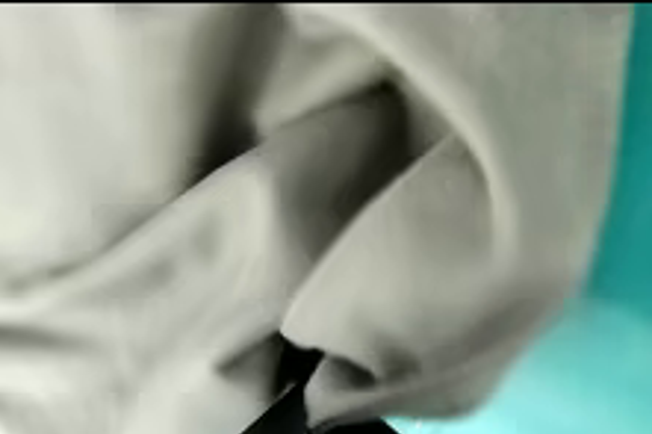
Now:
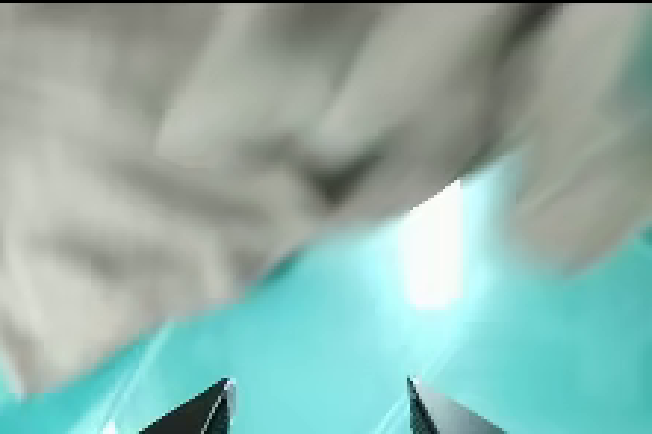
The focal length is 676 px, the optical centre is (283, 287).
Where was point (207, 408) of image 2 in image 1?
on the gripper
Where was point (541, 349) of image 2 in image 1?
out of view
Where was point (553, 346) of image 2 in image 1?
out of view
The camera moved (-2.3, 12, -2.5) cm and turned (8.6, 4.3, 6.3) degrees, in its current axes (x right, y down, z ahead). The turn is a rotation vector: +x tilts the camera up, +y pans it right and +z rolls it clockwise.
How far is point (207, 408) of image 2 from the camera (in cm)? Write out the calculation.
Match in image 1: it moves with the camera, so can't triangulate
Depth by eye ≈ 14.7 cm
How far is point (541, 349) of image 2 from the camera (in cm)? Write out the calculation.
Match in image 1: out of view, so can't triangulate
Depth by eye ≈ 24.8 cm
